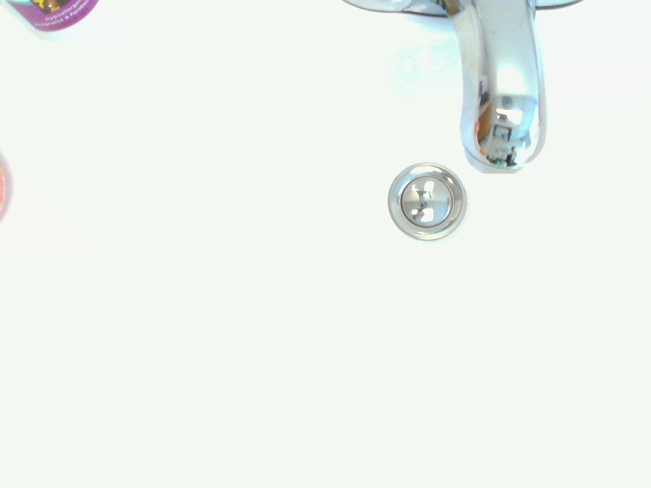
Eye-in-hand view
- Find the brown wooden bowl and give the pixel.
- Not found.
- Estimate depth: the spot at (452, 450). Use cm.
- Approximately 43.6 cm.
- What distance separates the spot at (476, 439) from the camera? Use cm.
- Approximately 43.6 cm.
